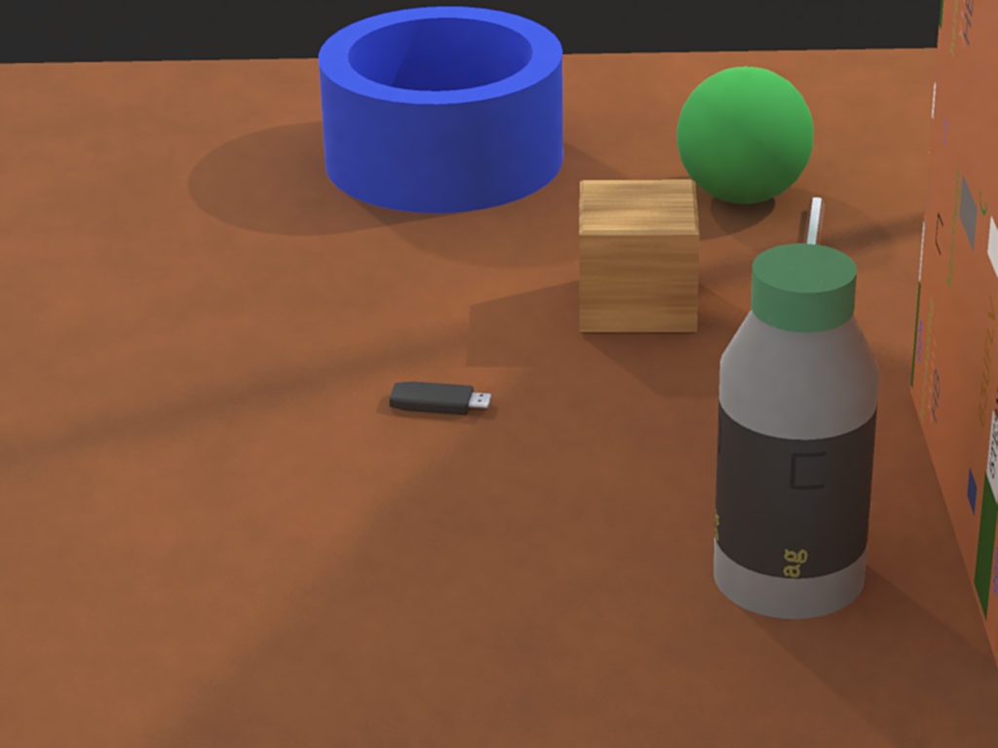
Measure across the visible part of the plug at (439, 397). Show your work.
Real size ≈ 3.5 cm
Edges: (390, 394), (490, 401)
Apparent size = √((490 - 390)² + (401 - 394)²) = 100 px
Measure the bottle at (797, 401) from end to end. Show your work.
Real size ≈ 11.5 cm
Edges: (787, 618), (805, 243)
Apparent size = √((805 - 787)² + (618 - 243)²) = 375 px
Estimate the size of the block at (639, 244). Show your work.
Real size ≈ 5.8 cm
Edges: (639, 180), (639, 333)
Apparent size = 333 - 180 = 153 px
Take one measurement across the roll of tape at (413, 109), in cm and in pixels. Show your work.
Real size ≈ 9.7 cm
Edges: (321, 111), (561, 108)
Apparent size = √((561 - 321)² + (111 - 108)²) = 240 px
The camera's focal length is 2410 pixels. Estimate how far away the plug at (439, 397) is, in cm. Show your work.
Distance = focal length · real size / apparent size = 2410 · 3.5 / 100 = 84.3 cm
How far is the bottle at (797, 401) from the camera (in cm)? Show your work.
Distance = focal length · real size / apparent size = 2410 · 11.5 / 375 = 73.9 cm
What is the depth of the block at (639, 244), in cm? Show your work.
Distance = focal length · real size / apparent size = 2410 · 5.8 / 153 = 91.4 cm
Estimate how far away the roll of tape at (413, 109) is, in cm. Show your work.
Distance = focal length · real size / apparent size = 2410 · 9.7 / 240 = 97.4 cm
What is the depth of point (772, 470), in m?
0.707
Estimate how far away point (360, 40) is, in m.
1.004
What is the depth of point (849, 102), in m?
1.054
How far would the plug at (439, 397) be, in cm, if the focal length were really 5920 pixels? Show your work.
Distance = focal length · real size / apparent size = 5920 · 3.5 / 100 = 207.2 cm
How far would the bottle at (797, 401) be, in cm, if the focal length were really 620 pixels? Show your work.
Distance = focal length · real size / apparent size = 620 · 11.5 / 375 = 19.0 cm
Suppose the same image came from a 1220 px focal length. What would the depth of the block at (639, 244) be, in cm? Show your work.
Distance = focal length · real size / apparent size = 1220 · 5.8 / 153 = 46.2 cm
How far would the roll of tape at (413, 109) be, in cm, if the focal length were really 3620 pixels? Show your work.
Distance = focal length · real size / apparent size = 3620 · 9.7 / 240 = 146.3 cm
